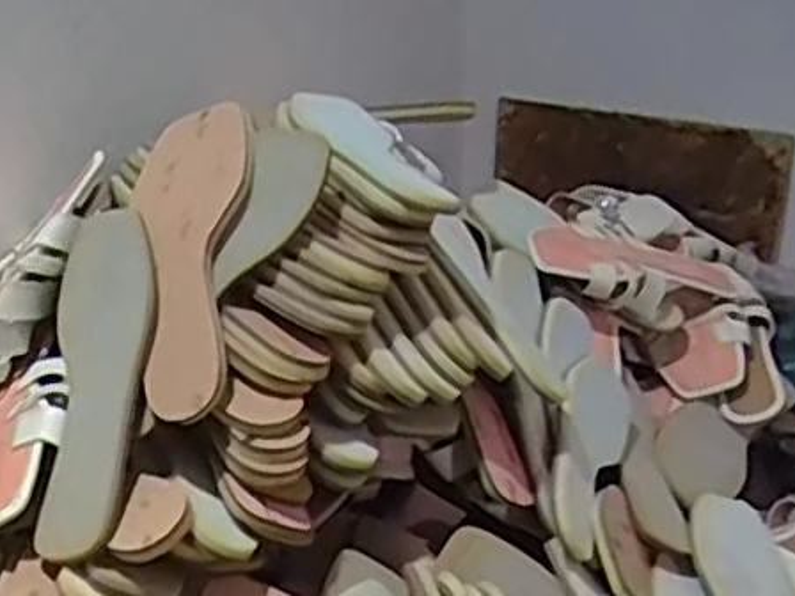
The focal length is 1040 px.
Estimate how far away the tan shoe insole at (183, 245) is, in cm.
68.8
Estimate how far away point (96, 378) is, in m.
0.657
